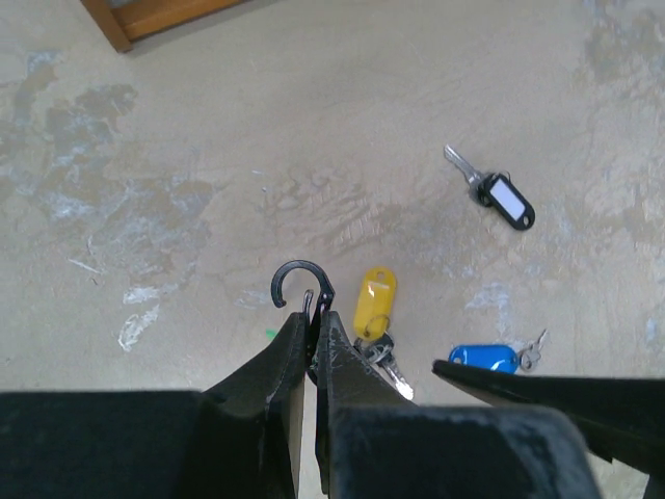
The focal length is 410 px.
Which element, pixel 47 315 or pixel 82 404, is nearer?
pixel 82 404

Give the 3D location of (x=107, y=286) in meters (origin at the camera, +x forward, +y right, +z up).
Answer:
(0.252, -0.145, -0.021)

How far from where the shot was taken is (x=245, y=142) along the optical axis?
0.27 meters

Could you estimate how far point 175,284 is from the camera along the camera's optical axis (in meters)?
0.26

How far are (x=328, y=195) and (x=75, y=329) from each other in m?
0.18

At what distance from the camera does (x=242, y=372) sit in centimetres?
8.8

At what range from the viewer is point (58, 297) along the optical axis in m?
0.25

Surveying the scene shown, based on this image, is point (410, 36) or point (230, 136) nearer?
point (230, 136)

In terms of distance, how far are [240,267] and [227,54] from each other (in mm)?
149

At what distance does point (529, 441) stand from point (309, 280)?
24.0 centimetres

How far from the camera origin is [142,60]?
0.27 metres

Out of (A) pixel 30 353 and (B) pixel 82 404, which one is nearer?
(B) pixel 82 404

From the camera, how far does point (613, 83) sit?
12.35 inches

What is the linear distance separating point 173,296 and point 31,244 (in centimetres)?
9.3

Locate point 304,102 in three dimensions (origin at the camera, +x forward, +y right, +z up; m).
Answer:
(0.282, -0.023, 0.105)

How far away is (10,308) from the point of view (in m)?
0.24

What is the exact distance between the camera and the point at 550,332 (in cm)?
28.4
